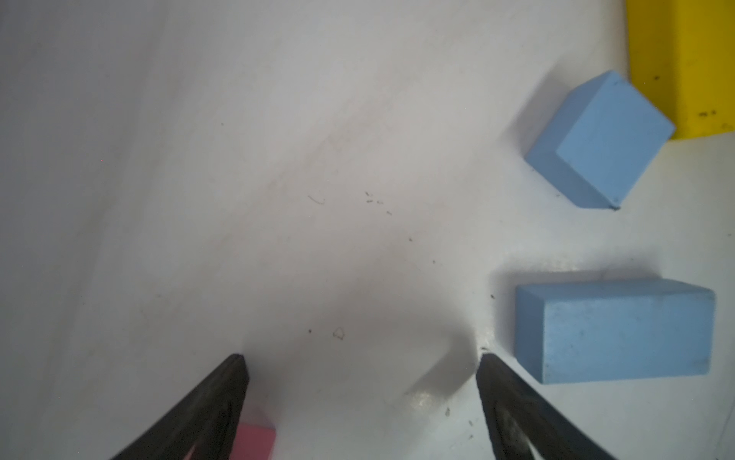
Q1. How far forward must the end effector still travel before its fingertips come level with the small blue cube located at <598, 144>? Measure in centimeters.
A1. Estimated 2.0 cm.

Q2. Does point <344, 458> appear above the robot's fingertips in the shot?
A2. No.

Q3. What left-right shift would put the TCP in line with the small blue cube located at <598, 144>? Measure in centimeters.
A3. Probably 7.3 cm right.

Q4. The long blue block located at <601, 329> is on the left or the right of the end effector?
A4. Hmm, right.

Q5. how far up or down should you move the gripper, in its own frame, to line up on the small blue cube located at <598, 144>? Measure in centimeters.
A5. Move the gripper 7.2 cm up.

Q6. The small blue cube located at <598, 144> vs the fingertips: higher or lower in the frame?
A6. In the frame, the small blue cube located at <598, 144> appears higher than the fingertips.

